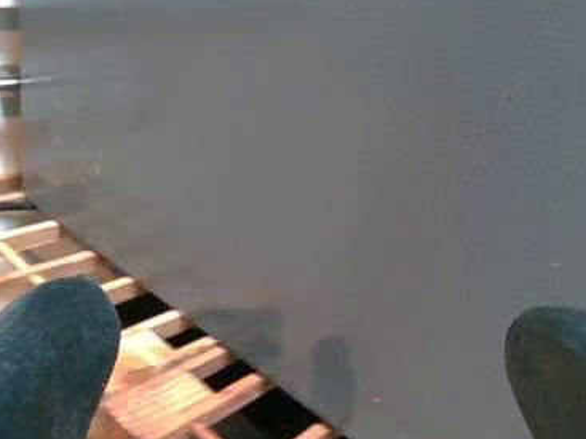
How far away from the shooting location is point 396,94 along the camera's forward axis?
26.5 centimetres

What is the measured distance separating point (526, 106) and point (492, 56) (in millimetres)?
21

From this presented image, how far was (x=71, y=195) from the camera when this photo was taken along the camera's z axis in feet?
1.485

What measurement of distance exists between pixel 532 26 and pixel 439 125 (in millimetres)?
48

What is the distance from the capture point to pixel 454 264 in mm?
267

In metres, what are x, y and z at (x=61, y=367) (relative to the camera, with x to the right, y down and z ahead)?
(-0.027, 0.018, 0.075)

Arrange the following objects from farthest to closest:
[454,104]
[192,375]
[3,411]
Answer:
[192,375], [454,104], [3,411]

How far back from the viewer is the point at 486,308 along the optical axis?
10.34 inches

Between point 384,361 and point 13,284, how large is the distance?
26.4 cm

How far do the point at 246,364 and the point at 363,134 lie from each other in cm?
16.2

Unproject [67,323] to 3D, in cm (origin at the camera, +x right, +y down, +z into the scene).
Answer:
(-2.8, 1.3, 8.0)

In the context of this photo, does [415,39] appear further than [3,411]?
Yes

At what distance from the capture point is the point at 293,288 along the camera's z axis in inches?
13.01

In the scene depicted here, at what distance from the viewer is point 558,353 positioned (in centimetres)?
9.0

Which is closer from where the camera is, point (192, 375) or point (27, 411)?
point (27, 411)

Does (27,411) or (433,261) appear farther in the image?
(433,261)

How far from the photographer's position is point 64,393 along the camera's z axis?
7.5 centimetres

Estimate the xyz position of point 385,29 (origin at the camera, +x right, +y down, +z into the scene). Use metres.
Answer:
(0.036, -0.074, 0.261)

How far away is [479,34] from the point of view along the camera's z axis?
23.8 cm

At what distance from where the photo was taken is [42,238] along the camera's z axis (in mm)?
459

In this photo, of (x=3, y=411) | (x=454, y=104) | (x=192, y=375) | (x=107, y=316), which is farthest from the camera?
(x=192, y=375)

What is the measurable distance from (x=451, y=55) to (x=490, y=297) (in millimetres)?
95
